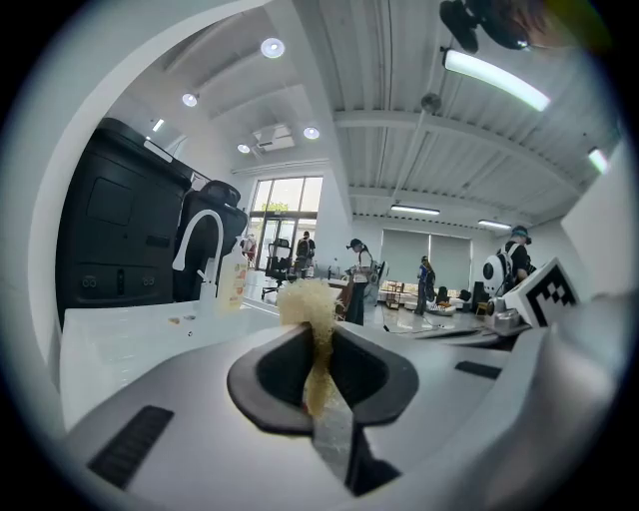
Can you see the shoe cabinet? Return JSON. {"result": false}
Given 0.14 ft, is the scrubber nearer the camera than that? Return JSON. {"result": false}
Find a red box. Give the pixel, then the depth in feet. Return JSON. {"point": null, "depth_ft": null}
